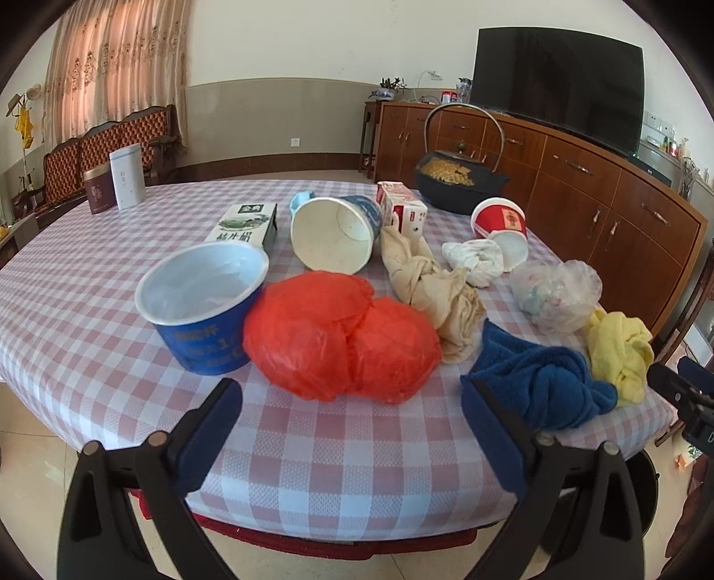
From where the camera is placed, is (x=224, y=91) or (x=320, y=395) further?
(x=224, y=91)

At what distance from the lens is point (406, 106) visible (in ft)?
5.148

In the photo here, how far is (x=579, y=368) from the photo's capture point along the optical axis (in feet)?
0.368

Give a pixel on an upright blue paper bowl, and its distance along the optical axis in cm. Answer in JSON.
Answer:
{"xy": [203, 304], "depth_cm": 18.8}

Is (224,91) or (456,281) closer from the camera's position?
(456,281)

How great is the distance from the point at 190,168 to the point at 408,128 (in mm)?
1968

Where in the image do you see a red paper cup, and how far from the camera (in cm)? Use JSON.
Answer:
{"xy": [502, 225], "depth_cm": 25.7}

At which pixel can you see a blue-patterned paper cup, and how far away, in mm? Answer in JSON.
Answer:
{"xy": [335, 234], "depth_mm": 222}

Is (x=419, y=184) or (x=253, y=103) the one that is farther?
(x=253, y=103)

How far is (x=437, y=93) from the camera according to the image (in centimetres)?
160.8

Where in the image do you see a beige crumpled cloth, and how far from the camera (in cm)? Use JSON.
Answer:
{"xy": [429, 286], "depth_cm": 17.7}

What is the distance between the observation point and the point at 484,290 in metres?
0.239

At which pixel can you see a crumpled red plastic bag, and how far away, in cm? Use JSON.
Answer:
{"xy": [339, 339], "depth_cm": 11.5}

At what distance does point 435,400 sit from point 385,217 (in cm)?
20.8

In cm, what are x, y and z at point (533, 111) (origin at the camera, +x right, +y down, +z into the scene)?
(101.3, -105.6, 95.0)

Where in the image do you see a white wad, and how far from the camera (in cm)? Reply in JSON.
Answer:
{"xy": [475, 261], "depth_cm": 23.4}

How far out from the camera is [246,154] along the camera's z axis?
2.171m

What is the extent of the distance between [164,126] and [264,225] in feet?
8.049

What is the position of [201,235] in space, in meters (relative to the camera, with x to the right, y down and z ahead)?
(-0.181, -0.084, 0.292)

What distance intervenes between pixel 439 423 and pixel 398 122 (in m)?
2.162

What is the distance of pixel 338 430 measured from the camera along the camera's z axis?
128mm

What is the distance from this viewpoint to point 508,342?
7.05 inches

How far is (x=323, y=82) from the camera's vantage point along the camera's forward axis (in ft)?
6.343
